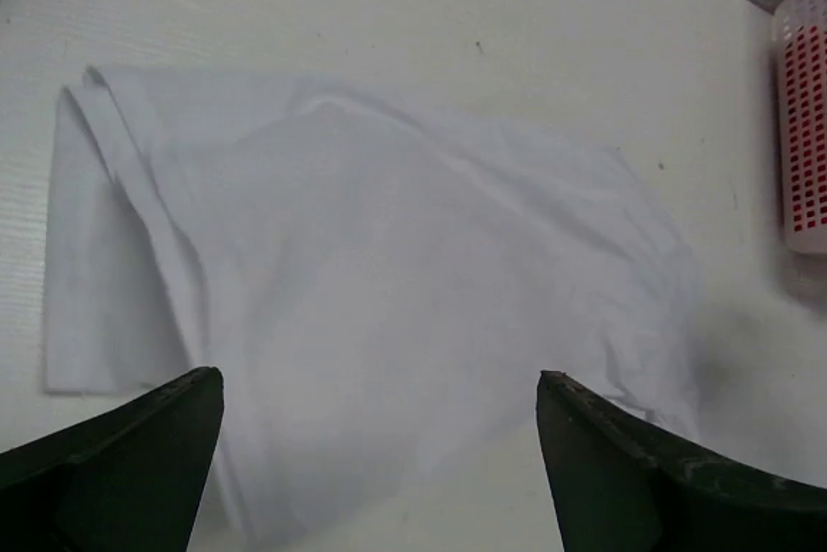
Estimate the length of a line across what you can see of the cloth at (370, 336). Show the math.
True size ≈ 25.3 cm
Opposite edges: (364, 502), (379, 97)
Apparent size = √((379 − 364)² + (502 − 97)²) = 405 px
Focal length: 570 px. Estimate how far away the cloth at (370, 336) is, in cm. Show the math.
Depth = focal length × true size ÷ apparent size = 570 × 25.3 ÷ 405 = 35.6 cm
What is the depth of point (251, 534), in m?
0.30
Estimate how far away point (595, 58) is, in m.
0.47
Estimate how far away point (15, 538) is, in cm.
7.1
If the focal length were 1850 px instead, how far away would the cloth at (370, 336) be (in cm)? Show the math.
Depth = focal length × true size ÷ apparent size = 1850 × 25.3 ÷ 405 = 115.6 cm
